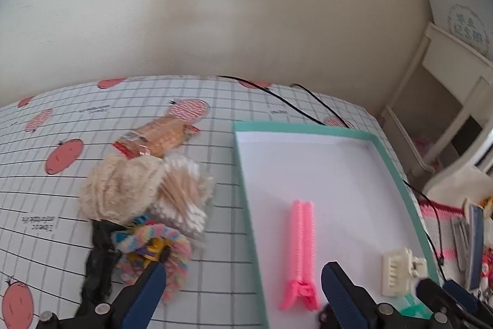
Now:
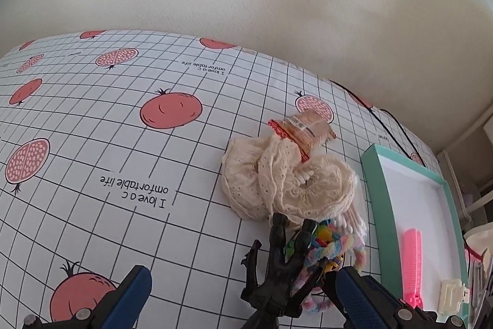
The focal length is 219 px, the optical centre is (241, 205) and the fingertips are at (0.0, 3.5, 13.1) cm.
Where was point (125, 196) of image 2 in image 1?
[33, 227]
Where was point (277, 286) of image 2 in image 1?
[92, 278]
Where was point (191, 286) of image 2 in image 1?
[64, 283]
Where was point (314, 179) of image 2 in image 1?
[121, 184]
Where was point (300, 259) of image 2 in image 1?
[103, 254]
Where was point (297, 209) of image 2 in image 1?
[116, 214]
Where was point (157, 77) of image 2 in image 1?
[59, 131]
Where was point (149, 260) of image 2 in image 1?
[43, 267]
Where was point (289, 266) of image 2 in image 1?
[98, 261]
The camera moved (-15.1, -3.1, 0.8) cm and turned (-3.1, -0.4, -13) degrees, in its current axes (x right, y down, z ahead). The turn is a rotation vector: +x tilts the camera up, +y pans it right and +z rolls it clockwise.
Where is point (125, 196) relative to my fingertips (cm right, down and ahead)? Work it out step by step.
Same point in image 1: (33, 227)
Lens distortion: too large to triangulate
Estimated depth ≈ 16.5 cm
Right of the camera ≈ -9.8 cm
Down from the camera ≈ -0.8 cm
From the fingertips = (right, down, depth) − fingertips = (-9.8, -0.8, 16.5) − (0.0, 3.5, 13.1) = (-9.8, -4.3, 3.4) cm
Between the fingers? no
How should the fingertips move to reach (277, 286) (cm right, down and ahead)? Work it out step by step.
Same point in image 1: (92, 278)
Lens distortion: too large to triangulate
Estimated depth ≈ 13.3 cm
Right of the camera ≈ 2.3 cm
Down from the camera ≈ 5.2 cm
From the fingertips = (right, down, depth) − fingertips = (2.3, 5.2, 13.3) − (0.0, 3.5, 13.1) = (2.3, 1.7, 0.2) cm
Between the fingers? maybe
